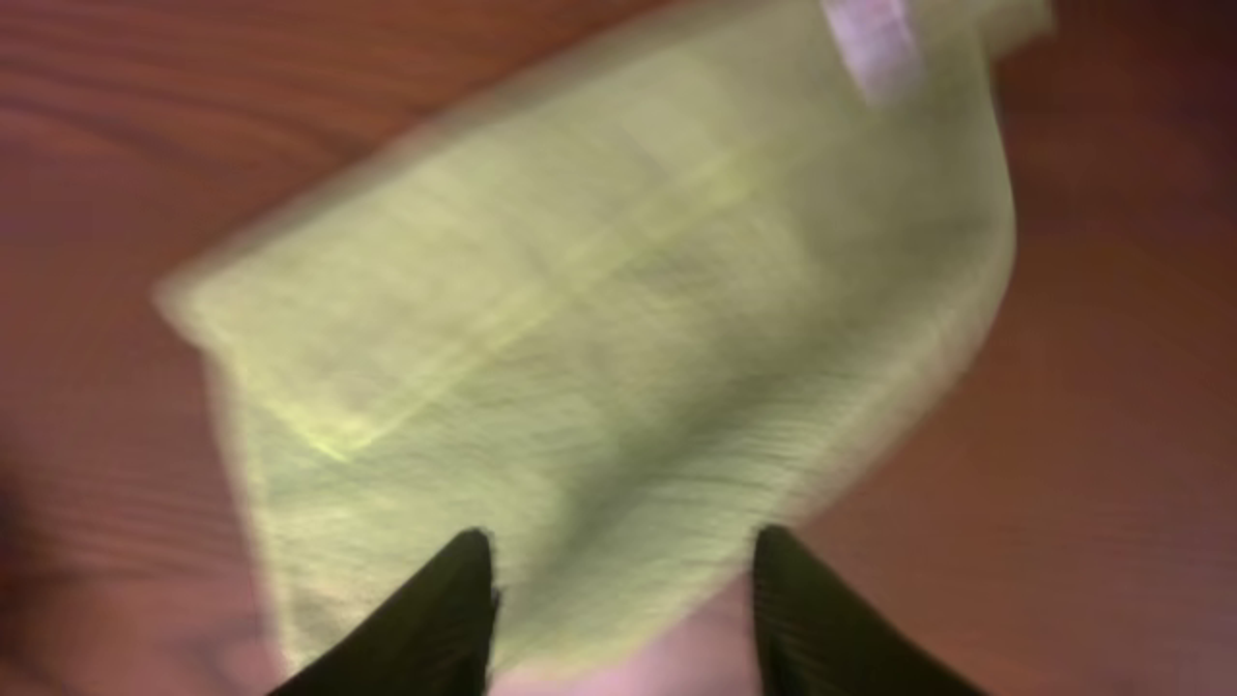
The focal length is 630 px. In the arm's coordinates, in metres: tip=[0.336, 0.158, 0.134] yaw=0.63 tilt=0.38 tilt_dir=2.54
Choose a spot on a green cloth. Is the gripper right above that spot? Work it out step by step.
Green cloth: pixel (582, 339)
Spot straight below the gripper: (665, 412)
Error right in the image ≈ -0.032 m
Error up in the image ≈ 0.028 m
Image right, in the arm's axes = (cos(yaw), sin(yaw)) = (cos(0.63), sin(0.63)) = (0.808, 0.589)
Image up, in the arm's axes = (-sin(yaw), cos(yaw)) = (-0.589, 0.808)
Move = error right × image right + error up × image up = -0.032 × (0.808, 0.589) + 0.028 × (-0.589, 0.808) = (-0.042, 0.004) m
Goal = tip + move = (0.336, 0.158) + (-0.042, 0.004) = (0.294, 0.162) m
Length of the move = √((-0.042)² + 0.004²) = 0.042 m
Lined up (within 0.02 m)? 0.042 ≥ 0.02, so no
